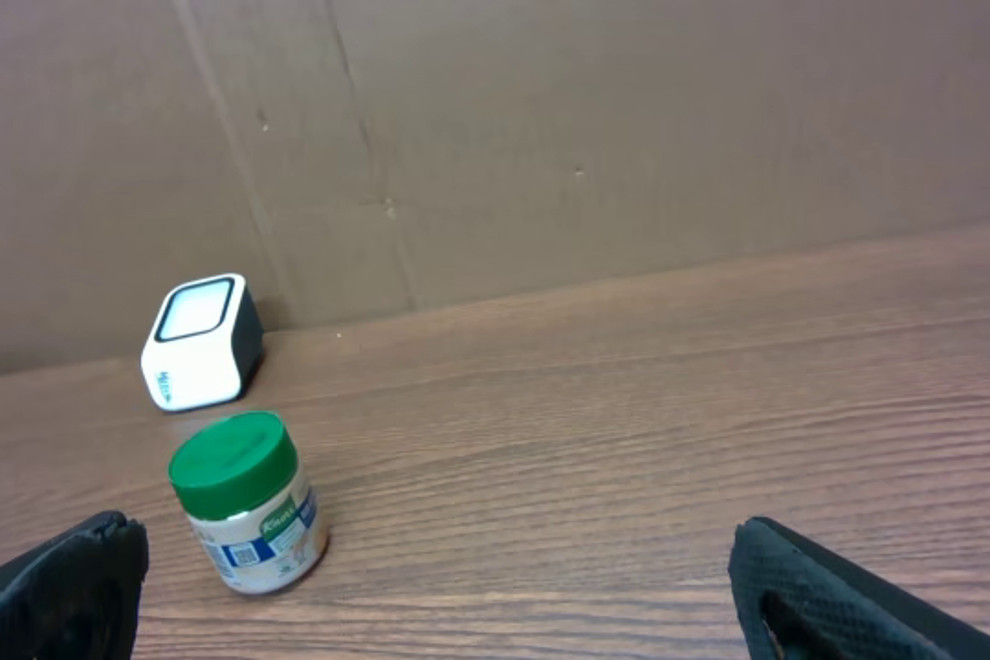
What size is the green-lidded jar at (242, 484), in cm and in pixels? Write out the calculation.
Real size ~ 10.0 cm
Edges: (213, 424), (289, 582)
Size in pixels = sqrt((289 - 213)**2 + (582 - 424)**2) = 175 px
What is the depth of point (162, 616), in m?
0.34
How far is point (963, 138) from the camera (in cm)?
51.1
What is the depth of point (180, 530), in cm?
40.7
